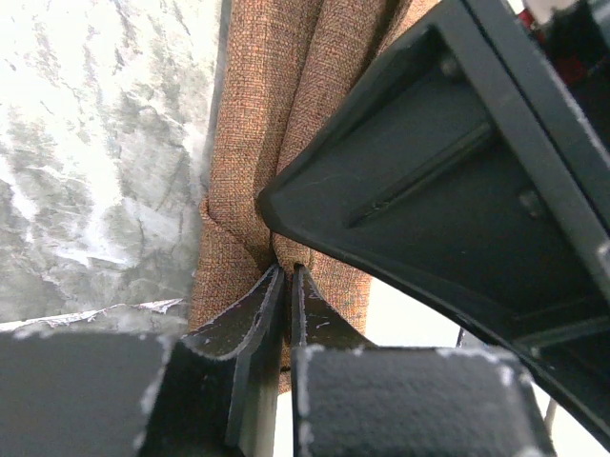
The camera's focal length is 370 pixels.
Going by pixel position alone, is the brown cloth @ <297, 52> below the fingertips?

no

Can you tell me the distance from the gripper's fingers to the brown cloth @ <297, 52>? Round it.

approximately 8 centimetres

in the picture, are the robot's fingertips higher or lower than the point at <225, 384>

higher

